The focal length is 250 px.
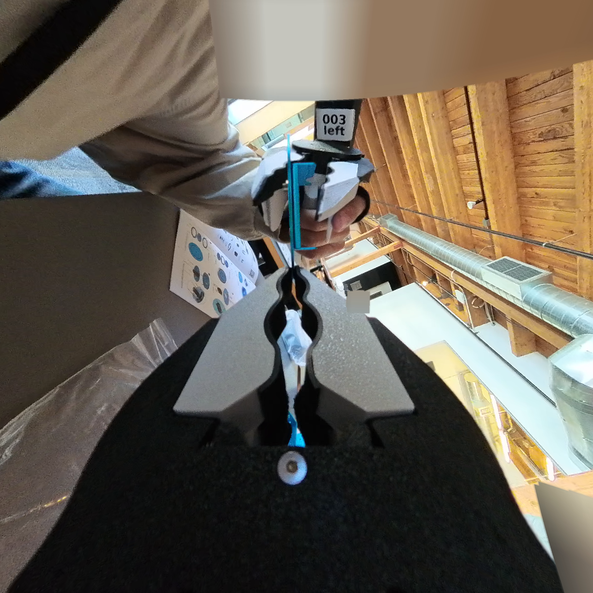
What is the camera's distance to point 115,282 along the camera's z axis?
0.965ft

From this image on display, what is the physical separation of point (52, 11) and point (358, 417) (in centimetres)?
28.0

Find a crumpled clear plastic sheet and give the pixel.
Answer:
[80, 378]

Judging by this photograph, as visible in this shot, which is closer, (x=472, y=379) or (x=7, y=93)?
(x=7, y=93)

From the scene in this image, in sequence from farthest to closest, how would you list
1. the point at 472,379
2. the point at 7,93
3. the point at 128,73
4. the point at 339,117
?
the point at 472,379
the point at 339,117
the point at 128,73
the point at 7,93

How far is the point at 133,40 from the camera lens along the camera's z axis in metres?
0.154

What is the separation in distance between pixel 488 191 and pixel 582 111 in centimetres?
137.0

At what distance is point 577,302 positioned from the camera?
2.405 metres

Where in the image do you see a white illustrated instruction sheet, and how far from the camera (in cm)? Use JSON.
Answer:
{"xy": [205, 272], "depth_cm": 49.9}

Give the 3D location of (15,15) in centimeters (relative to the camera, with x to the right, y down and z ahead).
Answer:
(-12.7, -12.7, 11.2)

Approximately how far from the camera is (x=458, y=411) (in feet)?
0.209

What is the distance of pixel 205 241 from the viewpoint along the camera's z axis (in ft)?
1.832

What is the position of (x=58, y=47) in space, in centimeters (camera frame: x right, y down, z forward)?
(-12.2, -12.8, 12.7)

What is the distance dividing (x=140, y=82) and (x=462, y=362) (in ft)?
19.103

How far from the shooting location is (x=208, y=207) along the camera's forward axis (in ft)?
1.275

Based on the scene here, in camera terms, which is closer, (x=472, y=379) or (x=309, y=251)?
(x=309, y=251)

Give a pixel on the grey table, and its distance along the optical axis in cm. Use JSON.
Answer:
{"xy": [80, 257], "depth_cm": 26.7}

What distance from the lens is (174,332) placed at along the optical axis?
0.350 m

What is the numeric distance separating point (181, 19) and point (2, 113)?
118 mm

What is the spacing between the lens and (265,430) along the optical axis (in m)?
0.427
